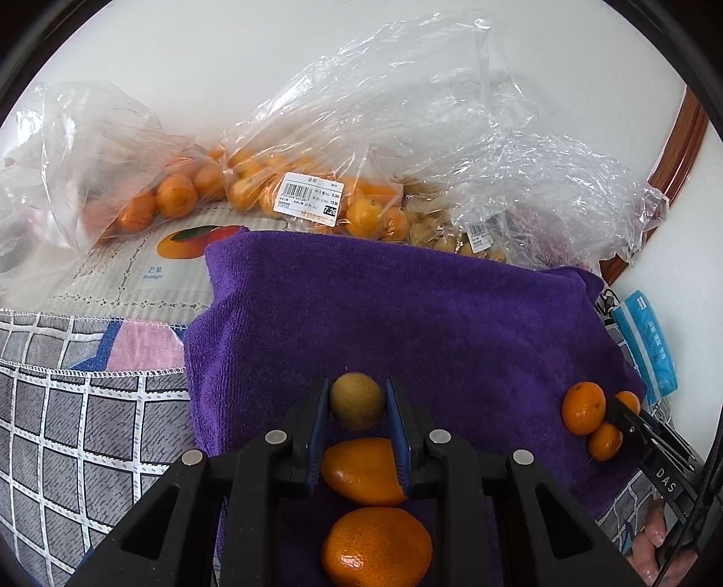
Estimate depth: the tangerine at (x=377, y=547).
Somewhere near 2.7 in.
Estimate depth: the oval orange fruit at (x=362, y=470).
Somewhere near 3.8 in.
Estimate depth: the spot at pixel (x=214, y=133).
Somewhere near 8.9 in.
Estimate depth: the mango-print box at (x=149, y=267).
Somewhere near 6.3 in.
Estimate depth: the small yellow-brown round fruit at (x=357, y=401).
Somewhere near 4.0 in.
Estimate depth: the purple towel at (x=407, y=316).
Somewhere near 7.2 in.
